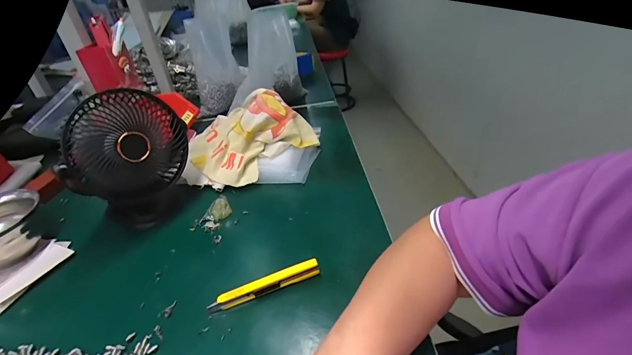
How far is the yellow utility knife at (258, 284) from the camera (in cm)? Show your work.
Opposite edges: (206, 307), (318, 265)
Actual span across the line of sight ≈ 13.2 cm
Apparent span = sqrt((318 - 206)^2 + (307 - 265)^2) = 120 px
Focal length ≈ 320 px
Distance = focal length * actual span / apparent span = 320 * 13.2 / 120 = 35.2 cm
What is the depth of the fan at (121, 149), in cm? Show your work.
Opposite edges: (132, 88), (132, 226)
Actual span across the line of sight ≈ 19.5 cm
Apparent span = 226 - 88 = 138 px
Distance = focal length * actual span / apparent span = 320 * 19.5 / 138 = 45.2 cm
